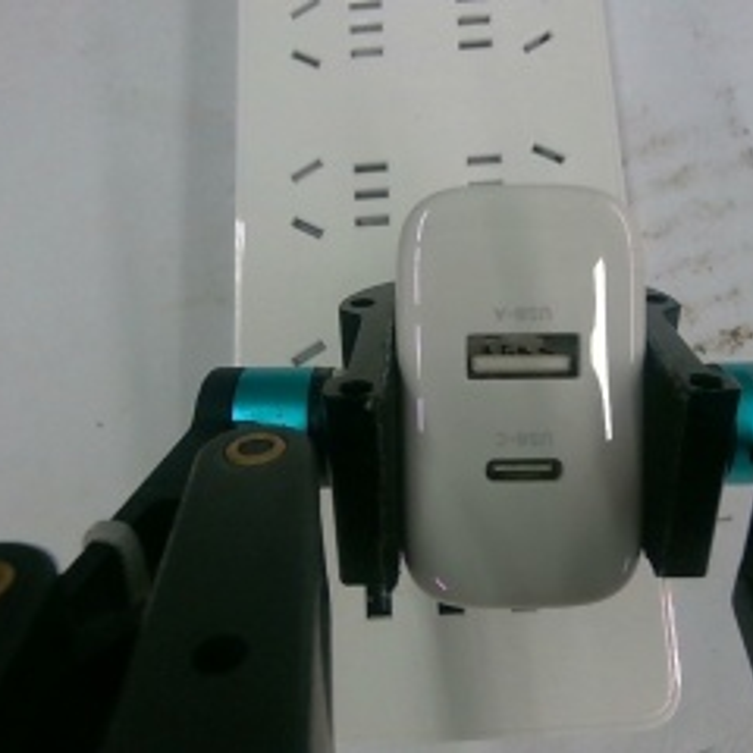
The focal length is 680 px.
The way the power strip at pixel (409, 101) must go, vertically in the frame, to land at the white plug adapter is down.
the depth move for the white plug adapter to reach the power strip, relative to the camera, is farther
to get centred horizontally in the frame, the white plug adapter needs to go left.
